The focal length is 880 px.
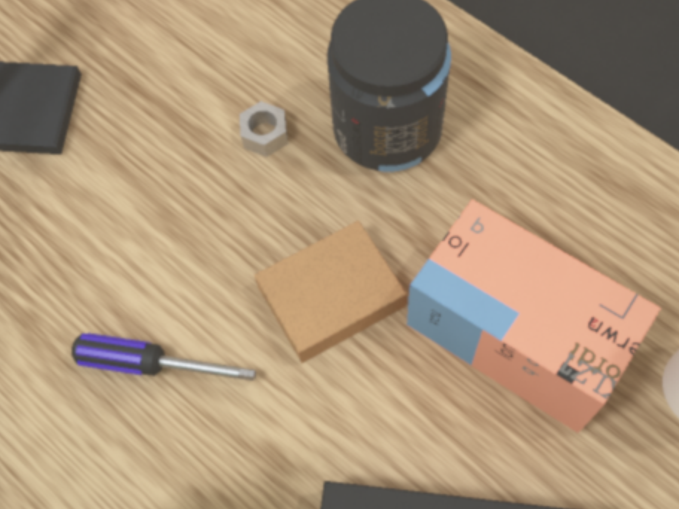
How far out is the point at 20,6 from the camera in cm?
70.5

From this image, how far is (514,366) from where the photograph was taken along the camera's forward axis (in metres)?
0.518

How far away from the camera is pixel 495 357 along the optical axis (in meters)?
0.526

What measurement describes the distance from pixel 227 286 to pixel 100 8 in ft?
0.870

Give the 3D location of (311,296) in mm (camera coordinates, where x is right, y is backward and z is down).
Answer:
(-18, -564, 27)

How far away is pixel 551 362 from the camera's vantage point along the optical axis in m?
0.491

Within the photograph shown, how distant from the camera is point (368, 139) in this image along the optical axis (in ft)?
1.928

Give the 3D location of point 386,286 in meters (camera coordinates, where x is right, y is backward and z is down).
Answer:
(0.030, -0.565, 0.021)

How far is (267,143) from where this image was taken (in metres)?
0.623

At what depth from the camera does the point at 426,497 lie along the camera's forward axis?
49.6 cm

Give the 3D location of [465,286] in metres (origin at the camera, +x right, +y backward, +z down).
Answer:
(0.074, -0.513, 0.019)

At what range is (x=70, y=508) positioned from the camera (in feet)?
1.764

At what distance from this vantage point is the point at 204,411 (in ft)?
1.837
